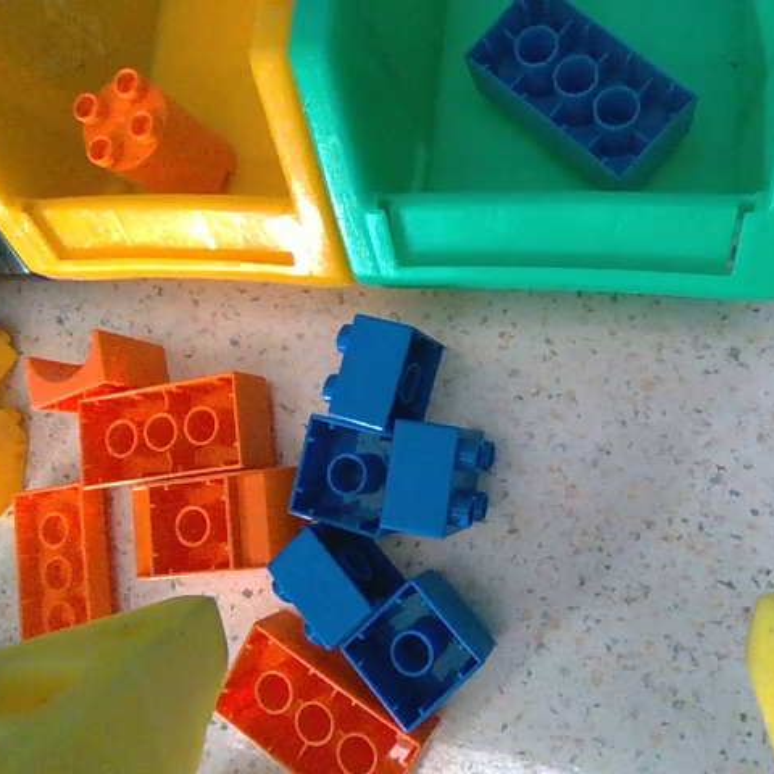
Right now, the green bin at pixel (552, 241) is 0.106 m from the gripper tips.
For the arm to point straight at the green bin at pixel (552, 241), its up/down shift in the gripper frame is 0.035 m up.
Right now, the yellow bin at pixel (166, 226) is 0.163 m from the gripper tips.
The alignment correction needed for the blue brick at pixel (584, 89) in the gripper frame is 0.031 m to the right and 0.071 m up.
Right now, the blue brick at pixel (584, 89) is 0.164 m from the gripper tips.
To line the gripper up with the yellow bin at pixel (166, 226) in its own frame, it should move 0.097 m to the left and 0.033 m up.
